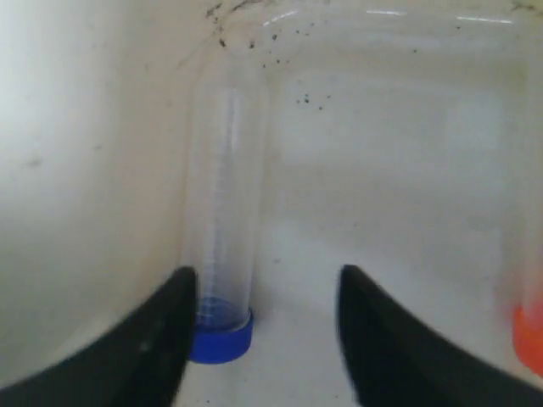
<question>How far does the camera sit from the orange cap at <530, 340>? A rough figure will do.</question>
<answer>~14 cm</answer>
<question>Before approaching the orange cap at <530, 340>, how far must I move horizontally and vertically to be lined up? A rough figure will do.</question>
<answer>Right 9 cm, down 3 cm</answer>
